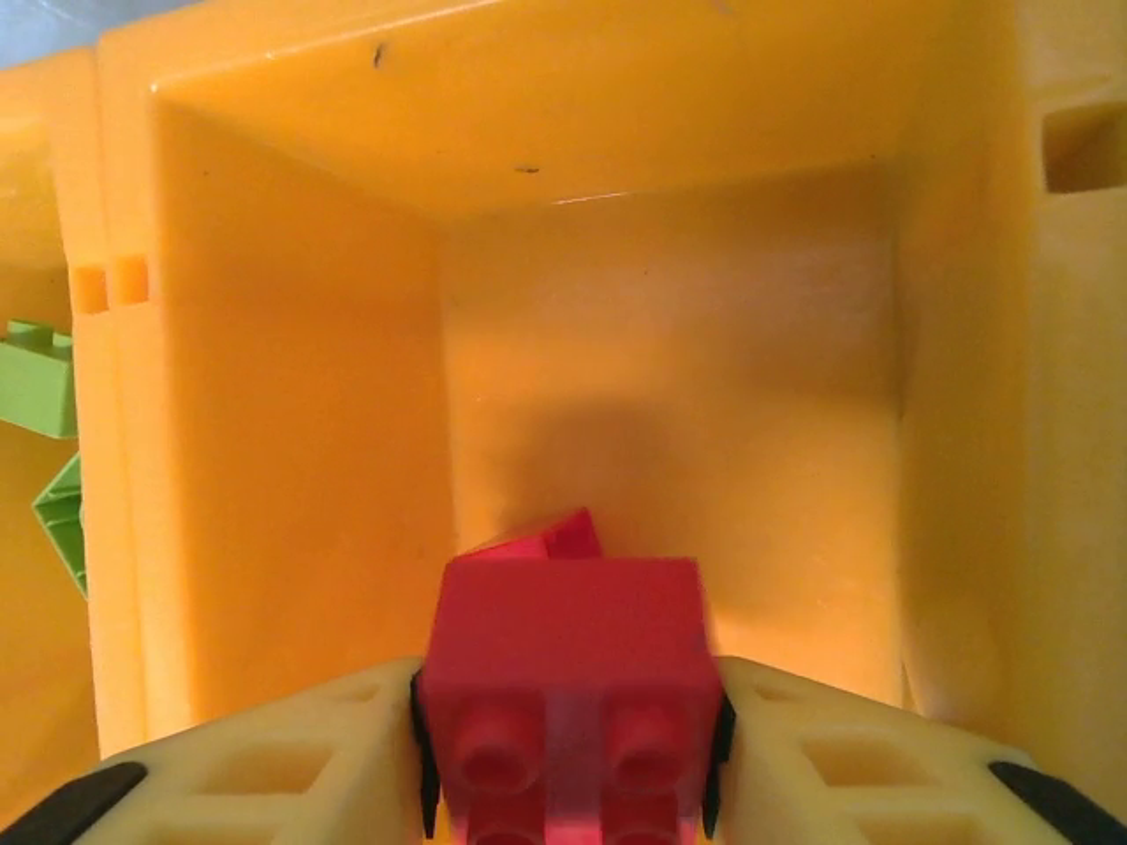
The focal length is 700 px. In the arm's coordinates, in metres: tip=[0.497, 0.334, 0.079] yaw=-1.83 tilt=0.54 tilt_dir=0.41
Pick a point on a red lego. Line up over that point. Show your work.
Red lego: pixel (569, 682)
Going straight down, the gripper lands at: (568, 691)
Offset right in the image ≈ 0.008 m
Offset up in the image ≈ 0.010 m
Image right, in the arm's axes = (cos(yaw), sin(yaw)) = (cos(-1.83), sin(-1.83)) = (-0.256, -0.967)
Image up, in the arm's axes = (-sin(yaw), cos(yaw)) = (0.967, -0.256)
Move = offset right · image right + offset up · image up = 0.008 · (-0.256, -0.967) + 0.010 · (0.967, -0.256) = (0.008, -0.010) m
Target = tip + move = (0.497, 0.334) + (0.008, -0.010) = (0.505, 0.324) m
Distance to move = √(0.008² + (-0.010)²) = 0.013 m
Lined up already (within 0.02 m)? 0.013 < 0.02, so yes
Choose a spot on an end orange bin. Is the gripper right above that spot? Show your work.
End orange bin: pixel (749, 280)
Going straight down, the gripper lands at: (568, 691)
Offset right in the image ≈ 0.018 m
Offset up in the image ≈ 0.065 m
Image right, in the arm's axes = (cos(yaw), sin(yaw)) = (cos(-1.83), sin(-1.83)) = (-0.256, -0.967)
Image up, in the arm's axes = (-sin(yaw), cos(yaw)) = (0.967, -0.256)
Move = offset right · image right + offset up · image up = 0.018 · (-0.256, -0.967) + 0.065 · (0.967, -0.256) = (0.058, -0.034) m
Target = tip + move = (0.497, 0.334) + (0.058, -0.034) = (0.555, 0.300) m
Distance to move = √(0.058² + (-0.034)²) = 0.067 m
Lined up (within 0.02 m)? 0.067 ≥ 0.02, so no
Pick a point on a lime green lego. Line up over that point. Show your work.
Lime green lego: pixel (37, 356)
Going straight down, the gripper lands at: (568, 691)
Offset right in the image ≈ -0.145 m
Offset up in the image ≈ 0.052 m
Image right, in the arm's axes = (cos(yaw), sin(yaw)) = (cos(-1.83), sin(-1.83)) = (-0.256, -0.967)
Image up, in the arm's axes = (-sin(yaw), cos(yaw)) = (0.967, -0.256)
Move = offset right · image right + offset up · image up = -0.145 · (-0.256, -0.967) + 0.052 · (0.967, -0.256) = (0.087, 0.127) m
Target = tip + move = (0.497, 0.334) + (0.087, 0.127) = (0.584, 0.461) m
Distance to move = √(0.087² + 0.127²) = 0.154 m
Lined up already (within 0.02 m)? 0.154 ≥ 0.02, so no
